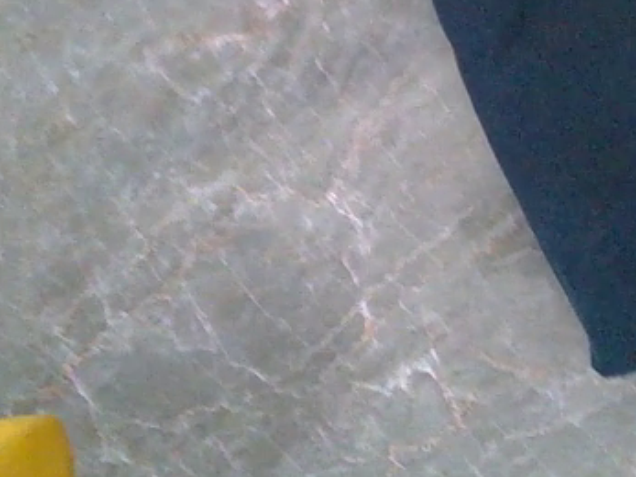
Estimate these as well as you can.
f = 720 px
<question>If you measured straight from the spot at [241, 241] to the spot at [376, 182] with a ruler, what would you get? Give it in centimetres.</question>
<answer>~6.2 centimetres.</answer>
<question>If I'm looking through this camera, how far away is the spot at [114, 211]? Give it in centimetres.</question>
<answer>~31.9 centimetres.</answer>
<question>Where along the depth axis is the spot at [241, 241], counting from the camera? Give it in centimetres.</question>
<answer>~29.8 centimetres.</answer>
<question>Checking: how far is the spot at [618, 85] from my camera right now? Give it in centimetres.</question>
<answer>~20.9 centimetres.</answer>
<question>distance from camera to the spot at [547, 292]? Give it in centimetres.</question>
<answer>~25.5 centimetres.</answer>
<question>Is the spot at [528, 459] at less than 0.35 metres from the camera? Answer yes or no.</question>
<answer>Yes.</answer>
